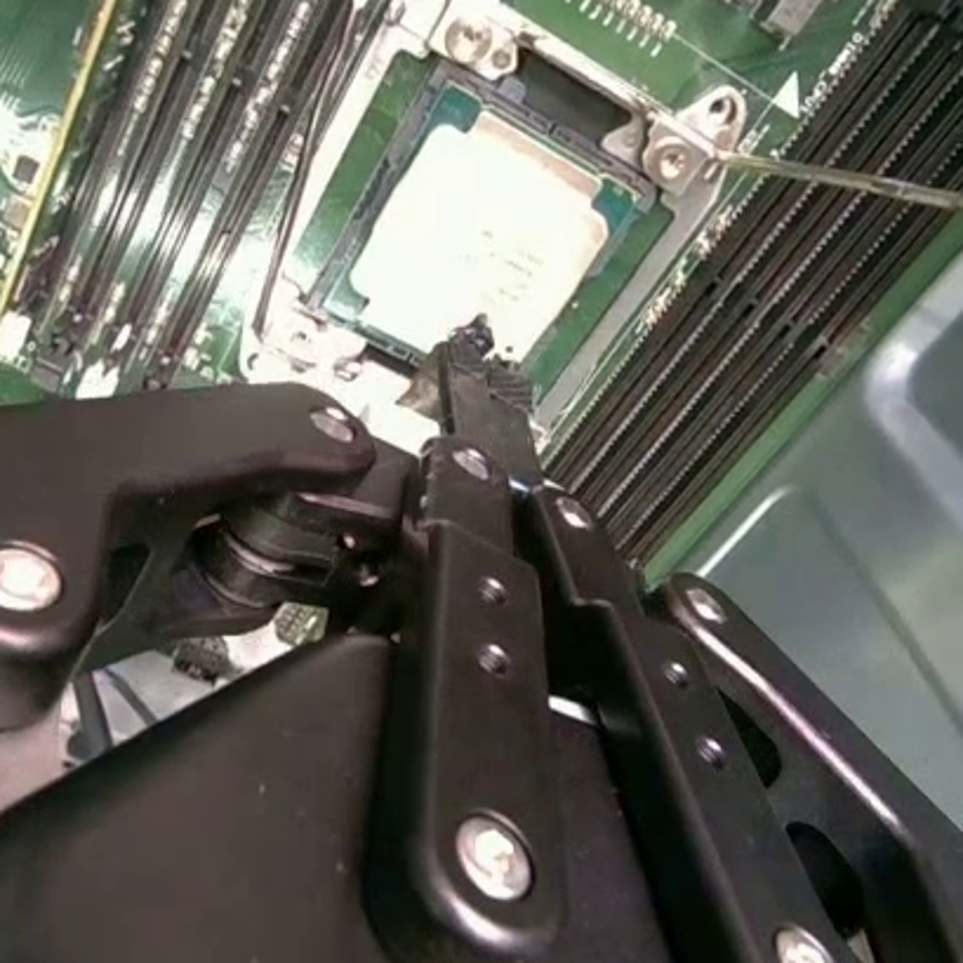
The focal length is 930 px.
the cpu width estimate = 0.042 meters.
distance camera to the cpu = 0.188 meters.
